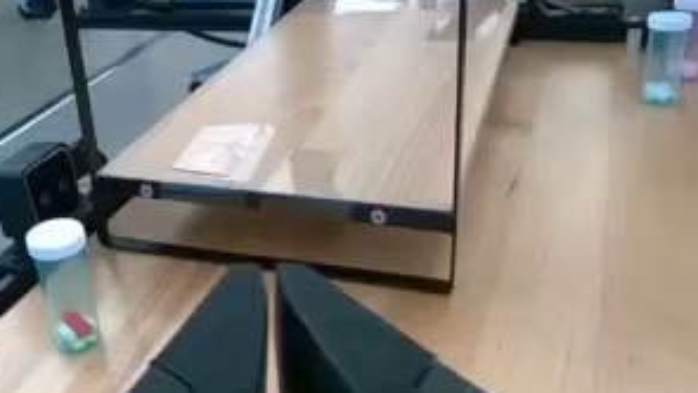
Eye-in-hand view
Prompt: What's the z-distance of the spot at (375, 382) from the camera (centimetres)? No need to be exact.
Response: 7 cm or so.

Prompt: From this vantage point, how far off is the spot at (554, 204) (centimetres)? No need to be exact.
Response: About 47 cm from the camera.

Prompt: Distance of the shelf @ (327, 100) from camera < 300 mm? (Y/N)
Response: N

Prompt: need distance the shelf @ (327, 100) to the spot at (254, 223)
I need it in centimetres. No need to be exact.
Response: Close to 11 cm.

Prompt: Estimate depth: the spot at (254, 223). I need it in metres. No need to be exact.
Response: It's about 0.44 m away.

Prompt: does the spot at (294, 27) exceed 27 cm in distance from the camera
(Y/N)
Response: Y

